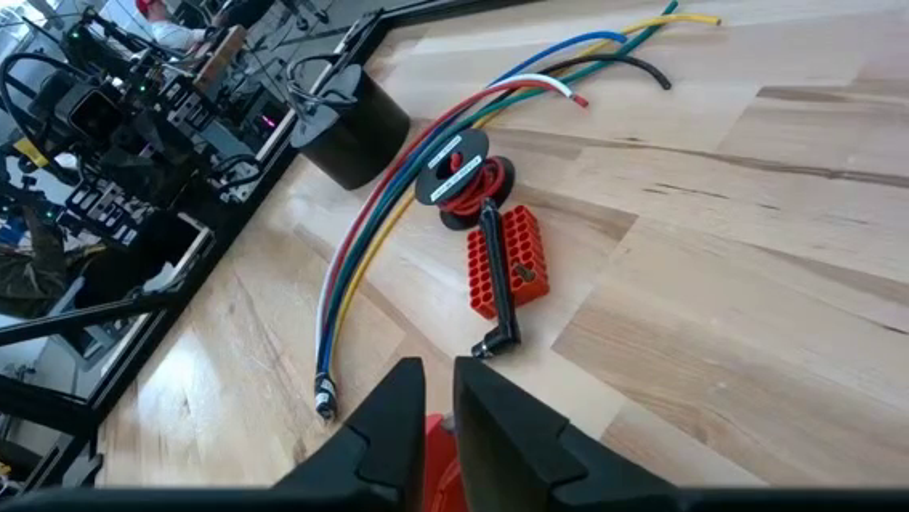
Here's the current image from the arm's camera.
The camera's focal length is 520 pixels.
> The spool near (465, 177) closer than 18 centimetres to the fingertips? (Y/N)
N
